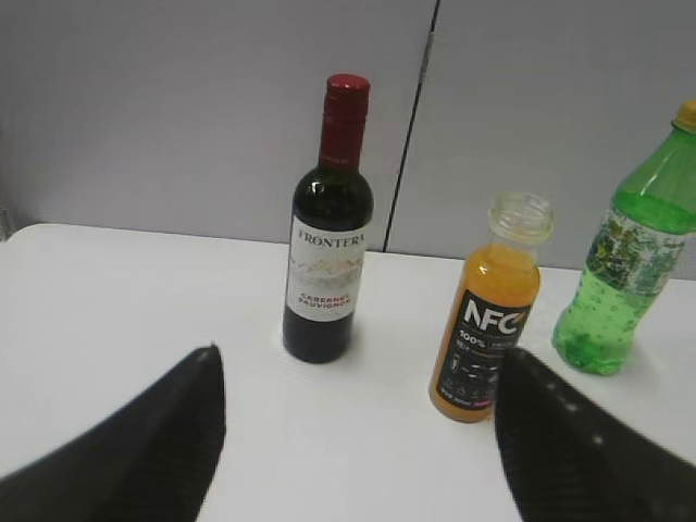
**What forward distance along the tool axis separates the fingertips from the juice bottle @ (498, 283) (centimetres)?**
22.2 cm

**For alignment with the juice bottle @ (498, 283), what lateral step should the arm take (centimetres)?**
9.4 cm right

